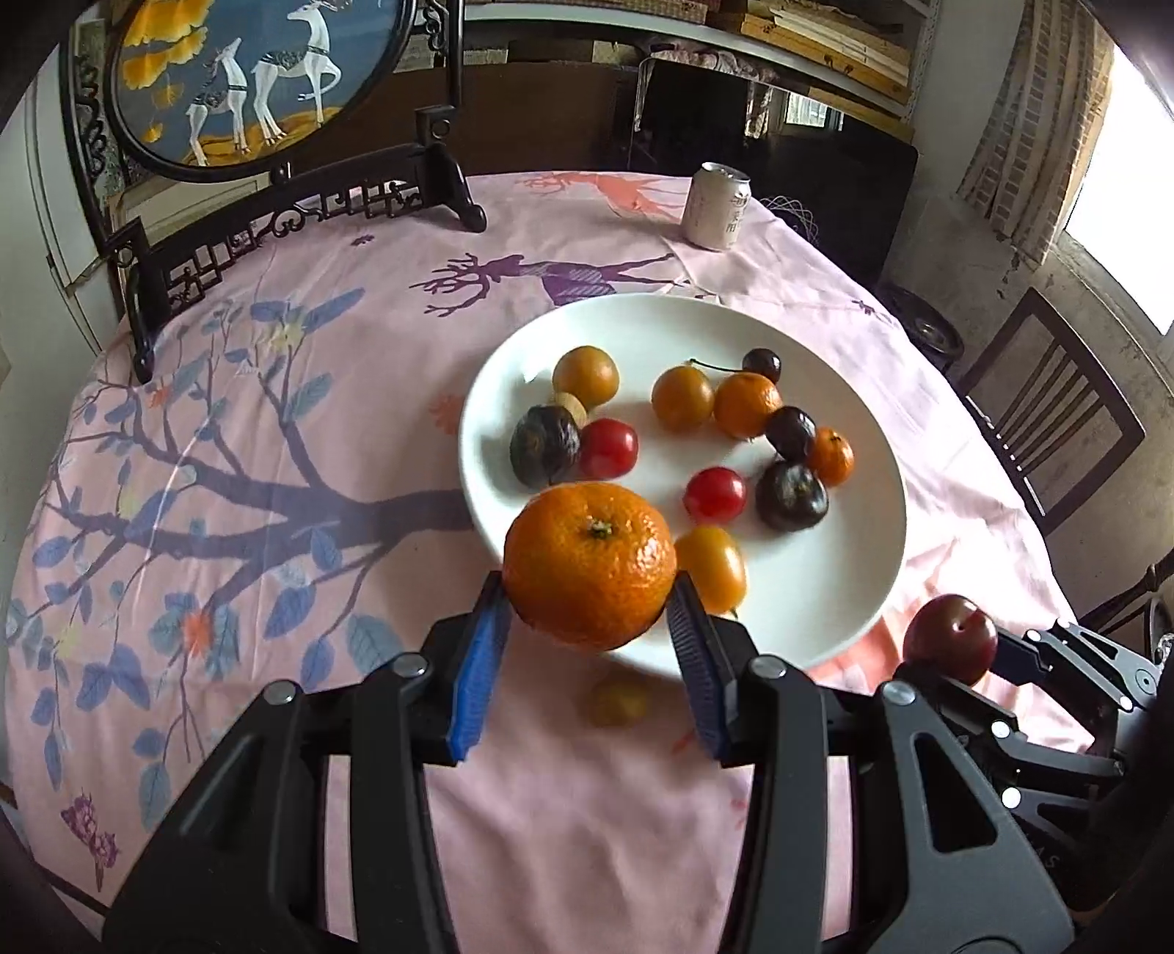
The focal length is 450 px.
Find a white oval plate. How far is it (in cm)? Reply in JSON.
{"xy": [821, 584], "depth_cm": 21.1}
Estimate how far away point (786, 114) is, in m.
1.801
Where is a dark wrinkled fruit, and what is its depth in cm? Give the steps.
Location: (544, 445)
Edges: (509, 447), (580, 447)
Span in pixels = 580 - 509 = 71 px
Actual span: about 3.5 cm
Distance from the camera = focal length * actual span / span in pixels = 450 * 3.5 / 71 = 22.2 cm
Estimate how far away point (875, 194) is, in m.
1.024
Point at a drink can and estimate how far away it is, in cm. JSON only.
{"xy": [719, 190], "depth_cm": 38.4}
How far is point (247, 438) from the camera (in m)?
0.233
